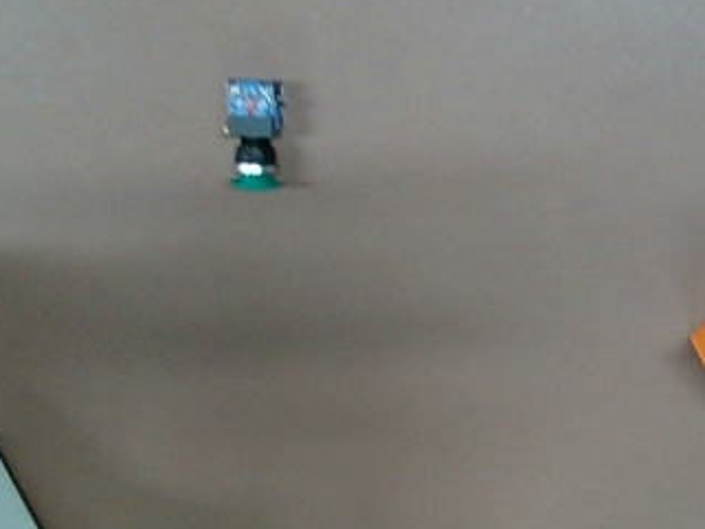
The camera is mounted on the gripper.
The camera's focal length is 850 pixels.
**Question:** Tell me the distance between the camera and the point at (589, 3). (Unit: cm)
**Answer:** Approx. 57.9 centimetres.

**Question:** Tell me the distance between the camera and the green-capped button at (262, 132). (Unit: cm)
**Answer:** Approx. 62.3 centimetres.

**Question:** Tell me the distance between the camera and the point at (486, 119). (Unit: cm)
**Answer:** Approx. 61.4 centimetres.

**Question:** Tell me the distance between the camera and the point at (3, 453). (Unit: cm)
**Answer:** Approx. 77.1 centimetres.

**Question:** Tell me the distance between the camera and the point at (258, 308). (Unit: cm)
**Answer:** Approx. 68.8 centimetres.

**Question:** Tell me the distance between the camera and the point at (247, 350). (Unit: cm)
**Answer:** Approx. 70.0 centimetres.

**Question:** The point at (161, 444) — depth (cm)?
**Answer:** Approx. 73.7 centimetres.

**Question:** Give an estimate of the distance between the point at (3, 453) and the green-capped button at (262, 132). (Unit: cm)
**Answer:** Approx. 38.1 centimetres.

